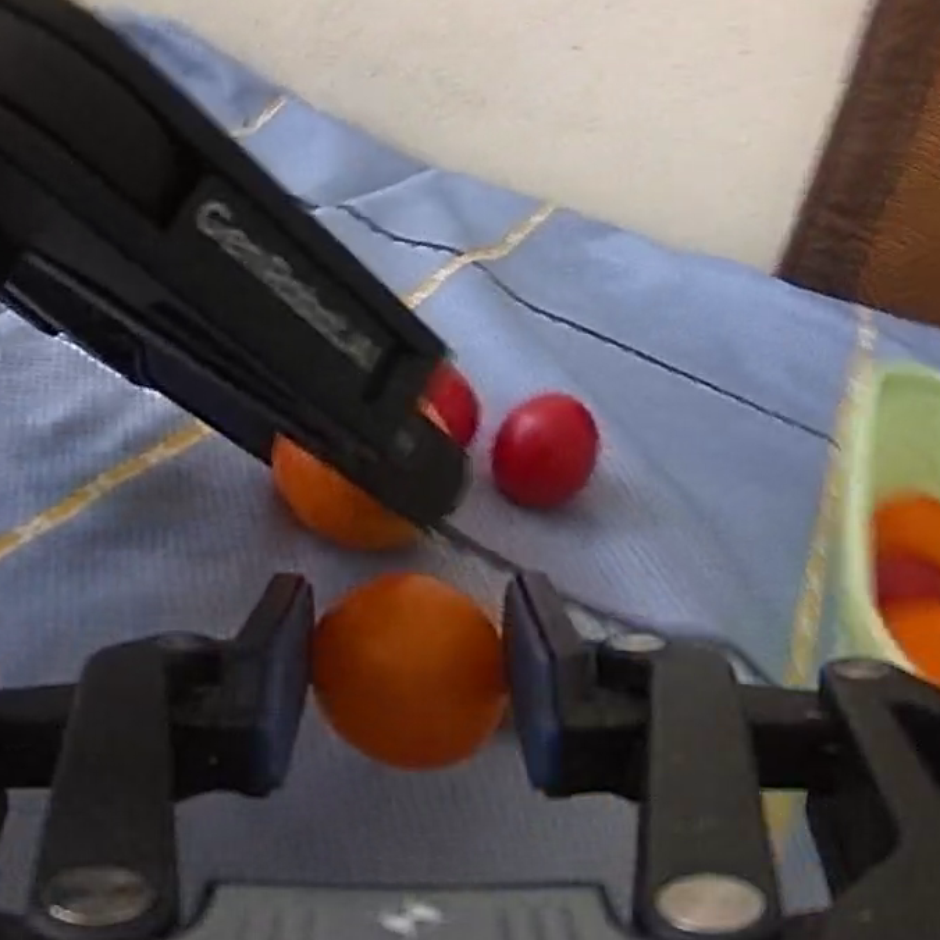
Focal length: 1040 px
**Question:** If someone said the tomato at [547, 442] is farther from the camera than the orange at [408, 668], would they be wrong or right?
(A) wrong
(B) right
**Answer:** (B) right

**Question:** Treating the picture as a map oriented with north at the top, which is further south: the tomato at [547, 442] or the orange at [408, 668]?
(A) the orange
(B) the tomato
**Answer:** (A) the orange

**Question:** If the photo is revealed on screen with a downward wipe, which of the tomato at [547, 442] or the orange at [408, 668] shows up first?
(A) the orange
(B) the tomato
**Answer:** (B) the tomato

